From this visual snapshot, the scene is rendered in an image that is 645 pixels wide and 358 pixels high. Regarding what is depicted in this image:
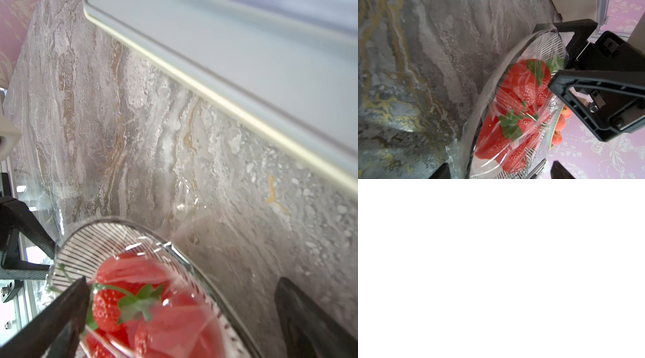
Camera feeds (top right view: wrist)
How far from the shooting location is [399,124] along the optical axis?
0.078 metres

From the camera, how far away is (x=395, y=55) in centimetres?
6.8

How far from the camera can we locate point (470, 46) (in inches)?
4.11

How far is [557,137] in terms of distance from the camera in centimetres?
41.2

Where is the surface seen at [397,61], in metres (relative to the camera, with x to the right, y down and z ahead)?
(-0.055, -0.014, 0.069)

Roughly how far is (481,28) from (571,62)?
0.497 feet

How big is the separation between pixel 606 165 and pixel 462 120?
81.6 cm

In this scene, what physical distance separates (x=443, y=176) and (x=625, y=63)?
0.181 meters

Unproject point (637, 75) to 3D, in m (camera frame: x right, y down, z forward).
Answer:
(0.095, -0.009, 0.092)

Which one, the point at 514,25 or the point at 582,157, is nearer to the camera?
the point at 514,25

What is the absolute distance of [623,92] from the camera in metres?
0.092

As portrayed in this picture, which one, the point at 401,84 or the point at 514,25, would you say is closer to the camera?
the point at 401,84

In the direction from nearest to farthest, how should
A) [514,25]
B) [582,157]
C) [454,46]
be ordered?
[454,46], [514,25], [582,157]

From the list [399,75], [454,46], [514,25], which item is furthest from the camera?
[514,25]

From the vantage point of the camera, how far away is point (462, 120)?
11.9 centimetres

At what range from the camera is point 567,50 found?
188mm

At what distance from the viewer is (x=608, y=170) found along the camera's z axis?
624 mm

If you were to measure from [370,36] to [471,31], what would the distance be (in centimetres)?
5.9

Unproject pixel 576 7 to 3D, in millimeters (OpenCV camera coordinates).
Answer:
(108, -110, 192)

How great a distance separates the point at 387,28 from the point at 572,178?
0.399ft

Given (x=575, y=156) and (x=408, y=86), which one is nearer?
(x=408, y=86)

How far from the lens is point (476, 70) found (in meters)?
0.117

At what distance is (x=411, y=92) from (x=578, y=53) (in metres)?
0.206
